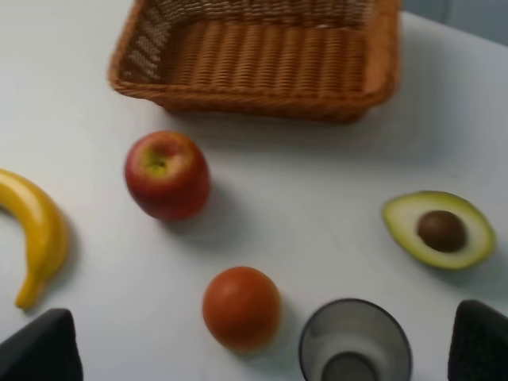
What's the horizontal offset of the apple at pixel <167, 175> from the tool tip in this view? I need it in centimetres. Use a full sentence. To line the gripper up with the apple at pixel <167, 175>, it needs to move 6.7 centimetres to the left.
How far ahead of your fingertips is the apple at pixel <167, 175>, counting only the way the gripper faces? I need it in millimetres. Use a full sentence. The fingertips would draw level with the apple at pixel <167, 175> after a forward move of 281 millimetres.
